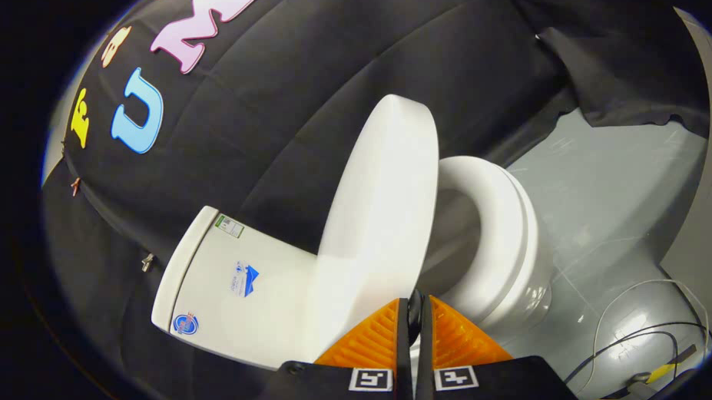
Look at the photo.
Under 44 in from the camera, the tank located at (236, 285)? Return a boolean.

true

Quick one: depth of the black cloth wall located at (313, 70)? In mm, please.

623

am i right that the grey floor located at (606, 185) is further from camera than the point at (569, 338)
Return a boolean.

true

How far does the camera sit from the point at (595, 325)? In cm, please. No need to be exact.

31

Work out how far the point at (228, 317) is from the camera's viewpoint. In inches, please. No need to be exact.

15

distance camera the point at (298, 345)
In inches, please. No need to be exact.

17

